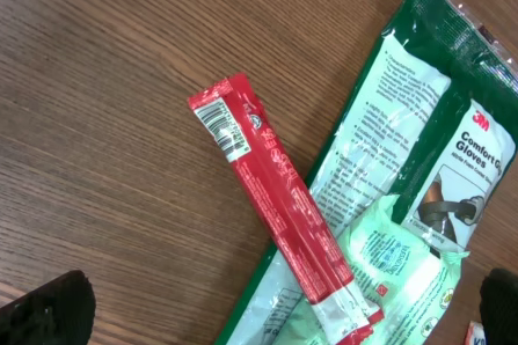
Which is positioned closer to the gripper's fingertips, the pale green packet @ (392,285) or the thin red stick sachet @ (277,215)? thin red stick sachet
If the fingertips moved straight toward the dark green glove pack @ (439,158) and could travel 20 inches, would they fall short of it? No.
